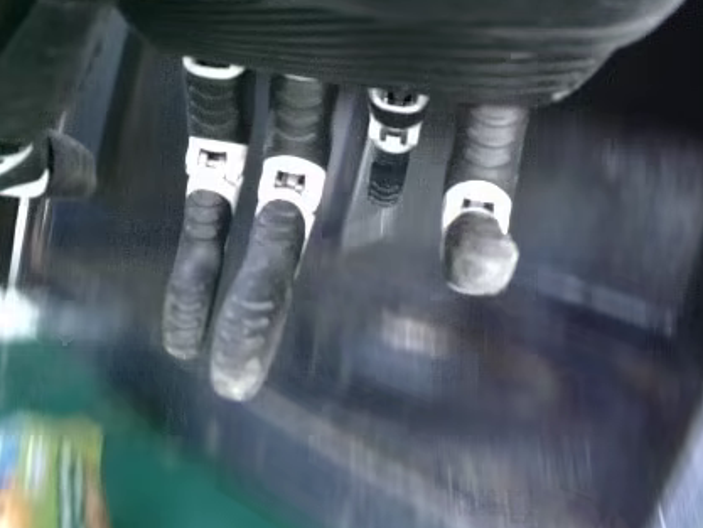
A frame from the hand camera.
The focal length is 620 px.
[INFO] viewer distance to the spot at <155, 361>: 263mm
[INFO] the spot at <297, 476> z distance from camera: 222mm
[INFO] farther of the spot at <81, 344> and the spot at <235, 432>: the spot at <81, 344>
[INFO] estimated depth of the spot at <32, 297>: 302mm
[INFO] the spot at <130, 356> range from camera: 271mm
